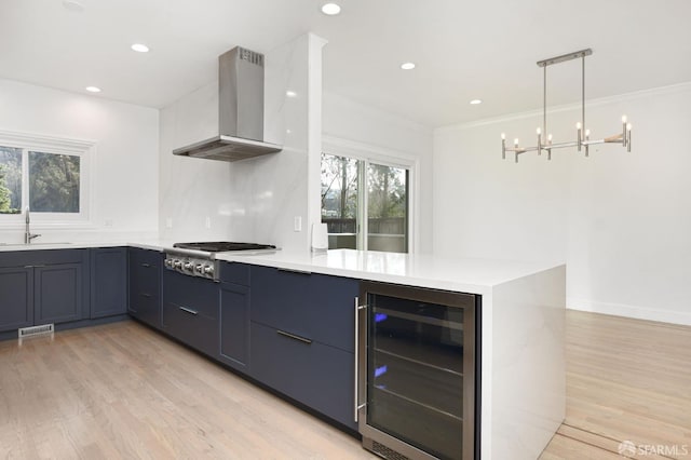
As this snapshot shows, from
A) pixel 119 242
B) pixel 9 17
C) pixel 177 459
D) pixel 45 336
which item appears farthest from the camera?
pixel 119 242

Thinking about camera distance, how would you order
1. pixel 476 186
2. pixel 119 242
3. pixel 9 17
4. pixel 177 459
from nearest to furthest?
pixel 177 459 < pixel 9 17 < pixel 119 242 < pixel 476 186

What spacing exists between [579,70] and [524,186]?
1834 mm

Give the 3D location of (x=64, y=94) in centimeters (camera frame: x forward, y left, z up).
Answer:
(434, 307, 148)

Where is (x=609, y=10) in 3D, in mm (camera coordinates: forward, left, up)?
(2717, -1807, 1504)

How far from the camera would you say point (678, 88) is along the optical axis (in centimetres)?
423

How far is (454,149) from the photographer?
608cm

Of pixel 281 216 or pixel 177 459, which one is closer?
pixel 177 459

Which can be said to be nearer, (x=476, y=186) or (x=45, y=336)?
(x=45, y=336)

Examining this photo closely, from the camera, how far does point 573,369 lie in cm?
293

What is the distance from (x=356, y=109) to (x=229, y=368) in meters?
3.39

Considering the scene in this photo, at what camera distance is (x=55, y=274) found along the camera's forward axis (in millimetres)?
3812

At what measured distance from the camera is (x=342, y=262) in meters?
2.17

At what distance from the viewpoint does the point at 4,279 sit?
11.6 feet

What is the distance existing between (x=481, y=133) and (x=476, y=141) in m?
0.13

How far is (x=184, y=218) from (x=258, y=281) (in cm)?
258

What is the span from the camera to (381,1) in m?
2.61

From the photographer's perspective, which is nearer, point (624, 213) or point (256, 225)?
point (256, 225)

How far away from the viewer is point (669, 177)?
431 cm

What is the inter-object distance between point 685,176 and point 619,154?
655 mm

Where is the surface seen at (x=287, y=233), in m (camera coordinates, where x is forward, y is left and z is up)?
(3.17, 0.46, -0.03)

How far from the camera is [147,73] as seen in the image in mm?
3887

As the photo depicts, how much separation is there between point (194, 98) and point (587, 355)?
15.0ft
